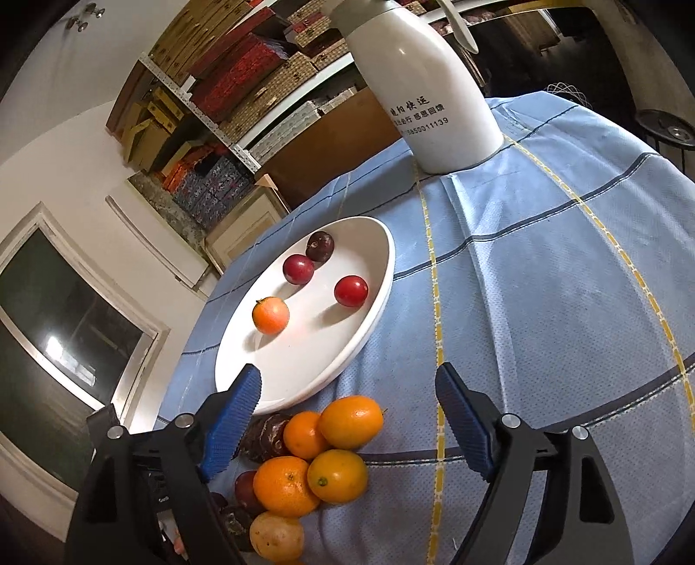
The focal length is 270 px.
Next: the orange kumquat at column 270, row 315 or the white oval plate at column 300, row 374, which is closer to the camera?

The white oval plate.

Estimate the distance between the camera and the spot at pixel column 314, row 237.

35.1 cm.

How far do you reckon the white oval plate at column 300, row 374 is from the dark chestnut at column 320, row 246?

17.2 cm.

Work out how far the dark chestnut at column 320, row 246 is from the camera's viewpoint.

34.2 cm.

